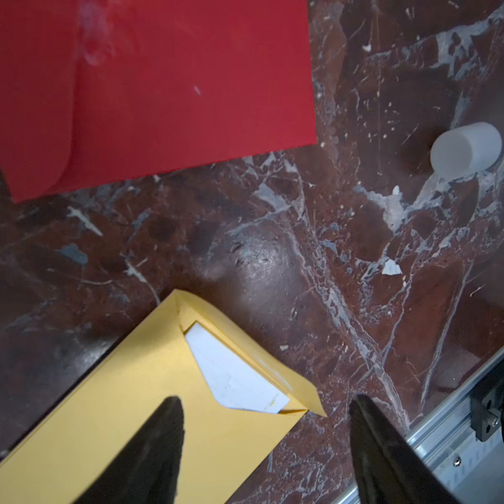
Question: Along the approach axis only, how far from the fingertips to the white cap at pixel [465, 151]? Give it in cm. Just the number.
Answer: 8.3

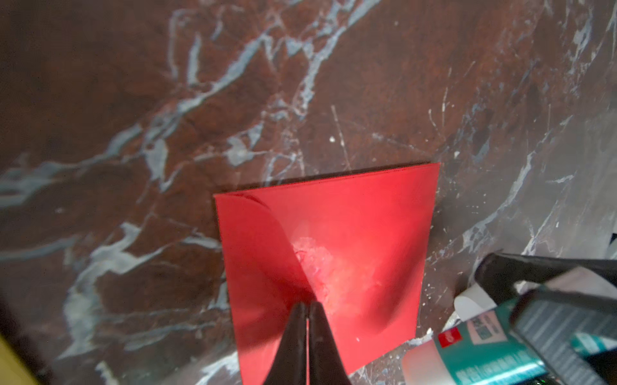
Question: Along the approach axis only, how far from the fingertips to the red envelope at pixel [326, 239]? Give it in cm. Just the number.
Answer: 1.2

